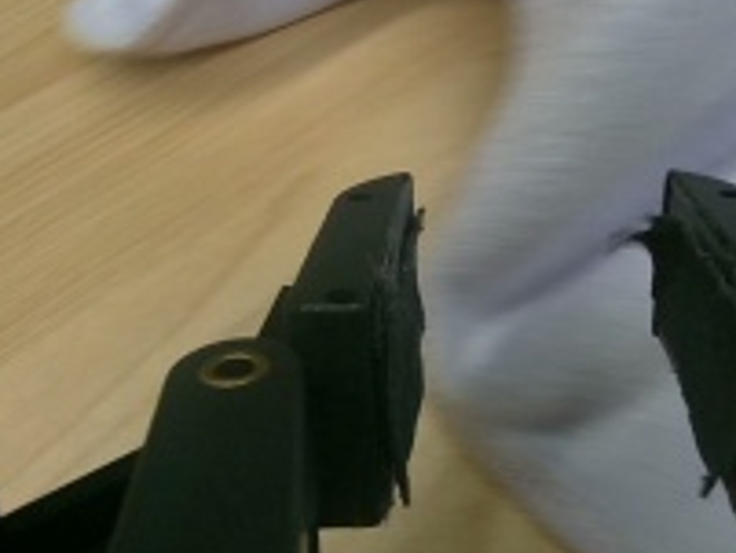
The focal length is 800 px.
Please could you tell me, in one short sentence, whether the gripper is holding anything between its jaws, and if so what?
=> The gripper's jaws are open and don't appear to be holding anything.
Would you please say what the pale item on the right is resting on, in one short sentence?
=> It is resting on a light wooden surface.
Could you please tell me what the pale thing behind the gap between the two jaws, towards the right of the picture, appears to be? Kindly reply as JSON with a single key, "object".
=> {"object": "white or light grey cloth"}
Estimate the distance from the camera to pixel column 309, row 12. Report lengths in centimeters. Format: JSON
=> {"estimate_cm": 17.5}
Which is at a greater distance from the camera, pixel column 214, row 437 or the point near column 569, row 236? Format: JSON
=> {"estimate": "point near column 569, row 236"}
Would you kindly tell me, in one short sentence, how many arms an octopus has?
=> An octopus has eight arms.
